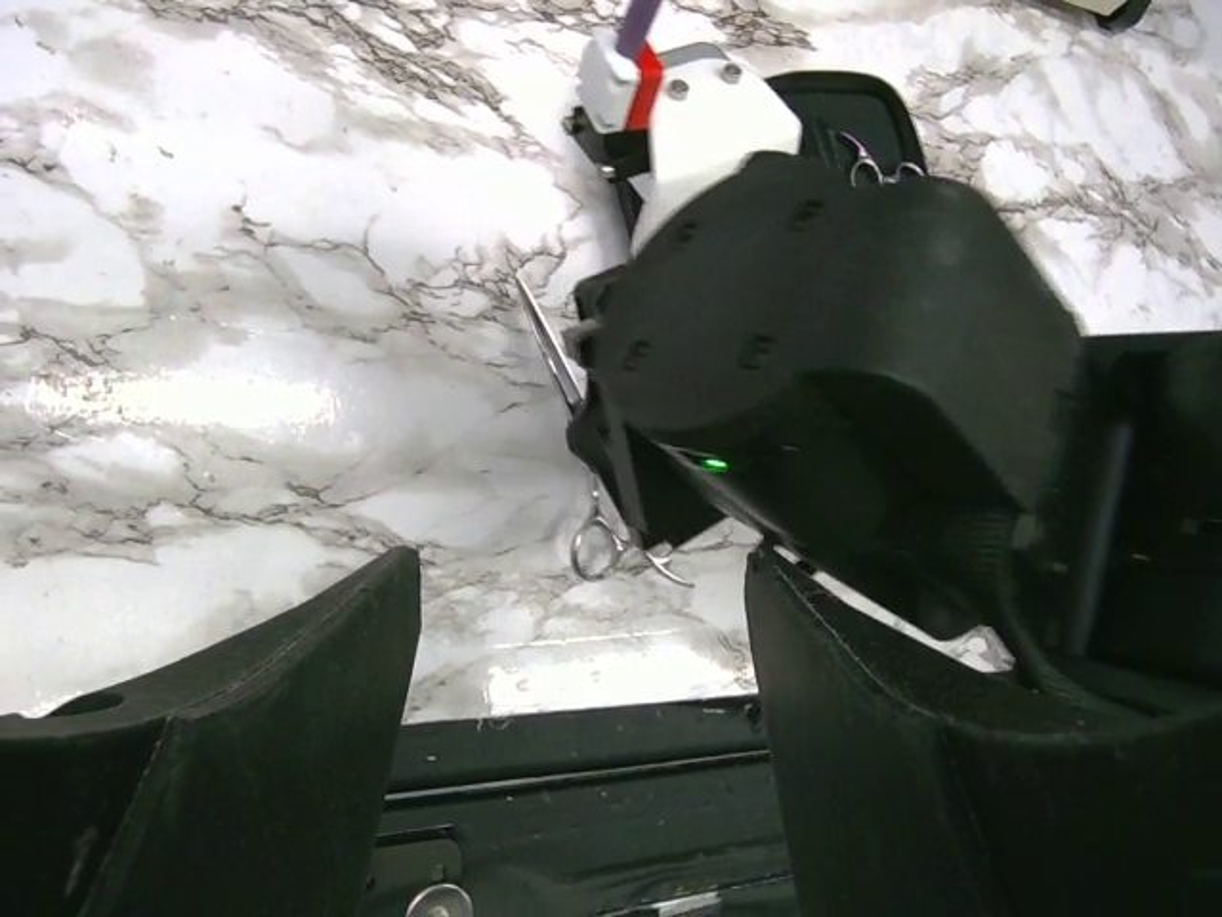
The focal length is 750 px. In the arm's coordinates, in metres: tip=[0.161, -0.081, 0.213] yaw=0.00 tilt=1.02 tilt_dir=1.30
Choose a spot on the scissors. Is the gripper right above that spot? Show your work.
Scissors: at (596, 530)
Where the gripper would land: (423, 548)
Gap right in the picture: about 0.084 m
Gap up in the picture: about 0.008 m
Picture right, in the arm's axes = (cos(yaw), sin(yaw)) = (cos(0.00), sin(0.00)) = (1.000, 0.000)
Picture up, in the arm's axes = (-sin(yaw), cos(yaw)) = (0.000, 1.000)
Move = gap right * picture right + gap up * picture up = 0.084 * (1.000, 0.000) + 0.008 * (0.000, 1.000) = (0.084, 0.008) m
Goal = tip + move = (0.161, -0.081) + (0.084, 0.008) = (0.245, -0.073) m
Distance to move = sqrt(0.084^2 + 0.008^2) = 0.084 m
Lined up (within 0.02 m)? 0.084 >= 0.02, so no
